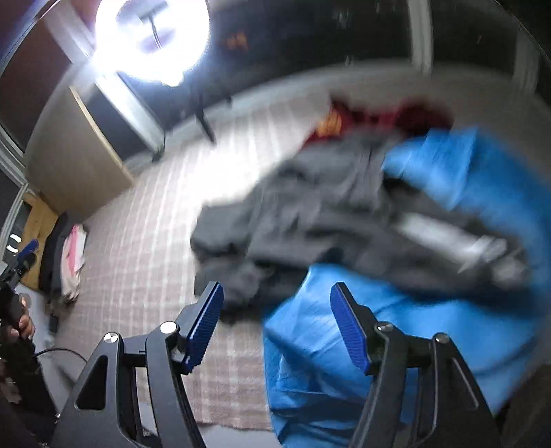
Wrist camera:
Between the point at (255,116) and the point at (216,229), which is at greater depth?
the point at (255,116)
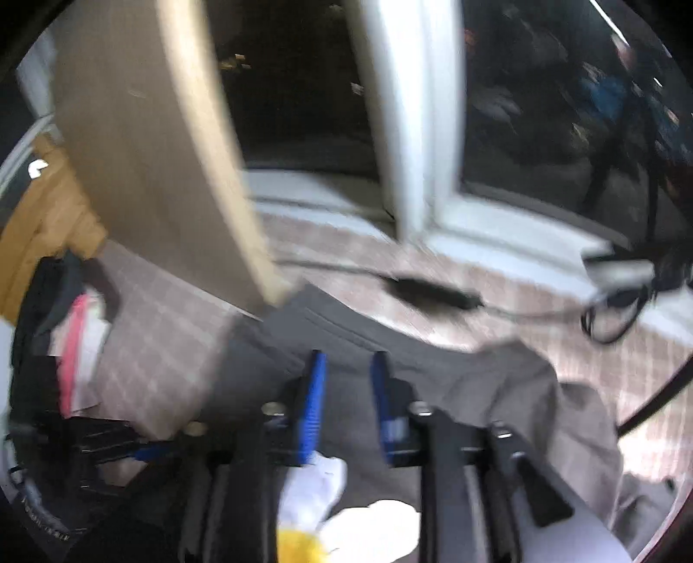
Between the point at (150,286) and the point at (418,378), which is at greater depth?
the point at (150,286)
